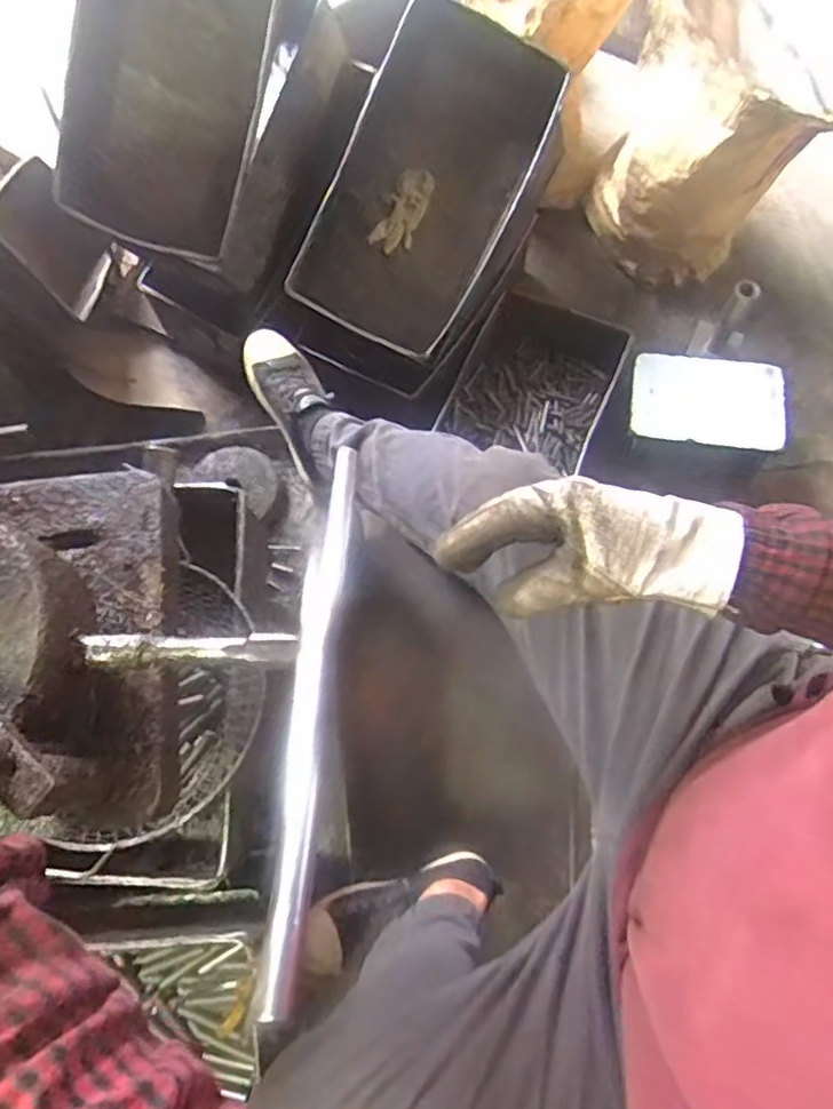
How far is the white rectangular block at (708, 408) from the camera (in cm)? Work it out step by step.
Opposite edges: (631, 394), (786, 410)
Real span ≈ 31.7 cm
Span in pixels = √((786 − 631)² + (410 − 394)²) = 156 px
Focal length ≈ 700 px
Depth = focal length × real span ÷ span in pixels = 700 × 31.7 ÷ 156 = 142.2 cm
